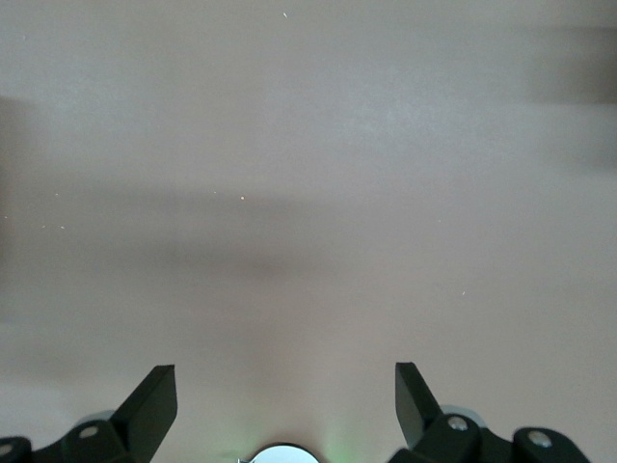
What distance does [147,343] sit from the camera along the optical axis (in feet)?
2.19

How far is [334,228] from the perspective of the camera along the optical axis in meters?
0.60

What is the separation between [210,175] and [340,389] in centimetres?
43.4

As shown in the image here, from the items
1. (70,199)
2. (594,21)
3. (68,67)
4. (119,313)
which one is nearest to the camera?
(594,21)

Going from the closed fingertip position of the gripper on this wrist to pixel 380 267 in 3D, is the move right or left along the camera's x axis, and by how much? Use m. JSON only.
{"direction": "right", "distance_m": 0.124}

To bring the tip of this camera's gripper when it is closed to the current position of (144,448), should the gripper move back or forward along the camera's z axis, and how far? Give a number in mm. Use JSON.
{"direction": "back", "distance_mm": 42}

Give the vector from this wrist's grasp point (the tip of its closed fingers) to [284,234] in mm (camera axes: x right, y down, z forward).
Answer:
(-31, -57, 442)

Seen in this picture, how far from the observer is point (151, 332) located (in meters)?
0.66

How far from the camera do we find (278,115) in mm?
564

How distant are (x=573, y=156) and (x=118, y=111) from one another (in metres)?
0.70

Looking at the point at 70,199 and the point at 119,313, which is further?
the point at 119,313

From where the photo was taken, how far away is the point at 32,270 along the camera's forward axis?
644mm

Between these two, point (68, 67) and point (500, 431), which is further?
point (500, 431)

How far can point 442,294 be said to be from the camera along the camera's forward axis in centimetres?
61.5

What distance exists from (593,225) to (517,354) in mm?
243

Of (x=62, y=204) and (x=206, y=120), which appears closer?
(x=206, y=120)

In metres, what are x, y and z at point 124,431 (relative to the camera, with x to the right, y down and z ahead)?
(-0.056, 0.060, 0.112)

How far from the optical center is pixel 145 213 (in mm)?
610

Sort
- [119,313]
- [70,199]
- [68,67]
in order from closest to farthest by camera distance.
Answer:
[68,67]
[70,199]
[119,313]

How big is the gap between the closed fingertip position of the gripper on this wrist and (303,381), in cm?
54.3

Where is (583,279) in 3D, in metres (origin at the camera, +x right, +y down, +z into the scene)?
(0.440, 0.075, 0.596)

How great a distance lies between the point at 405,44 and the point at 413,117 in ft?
0.33

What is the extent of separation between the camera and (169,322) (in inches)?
25.74

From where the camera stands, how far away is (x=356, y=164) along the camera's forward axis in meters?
0.57

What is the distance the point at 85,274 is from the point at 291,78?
479 millimetres

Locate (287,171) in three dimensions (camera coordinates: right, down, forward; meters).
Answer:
(-0.036, -0.096, 0.583)

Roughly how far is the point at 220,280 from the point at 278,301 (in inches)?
4.10
